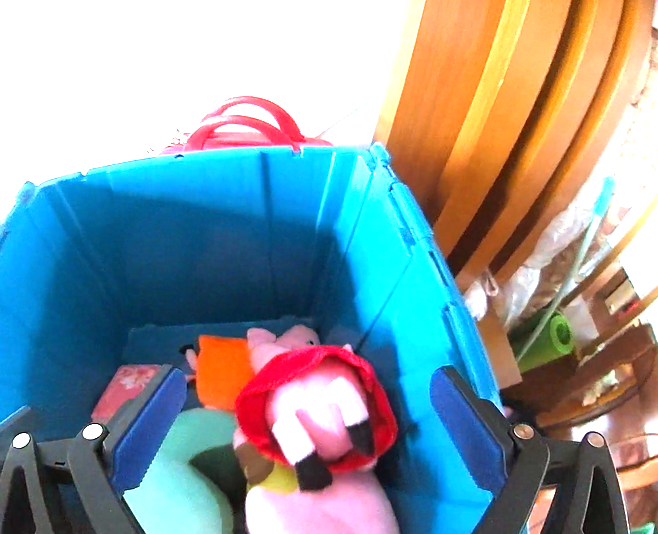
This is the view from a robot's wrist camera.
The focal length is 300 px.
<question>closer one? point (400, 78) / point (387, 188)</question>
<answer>Point (387, 188)</answer>
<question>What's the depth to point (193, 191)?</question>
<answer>27.6 cm</answer>
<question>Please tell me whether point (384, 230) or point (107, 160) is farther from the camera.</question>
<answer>Point (107, 160)</answer>
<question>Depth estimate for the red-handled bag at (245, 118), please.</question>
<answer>31.1 cm</answer>
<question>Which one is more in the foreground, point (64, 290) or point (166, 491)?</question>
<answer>Point (166, 491)</answer>
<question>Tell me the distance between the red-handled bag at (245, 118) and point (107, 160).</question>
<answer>34.3 cm</answer>
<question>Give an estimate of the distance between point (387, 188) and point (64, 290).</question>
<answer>37.5 cm</answer>
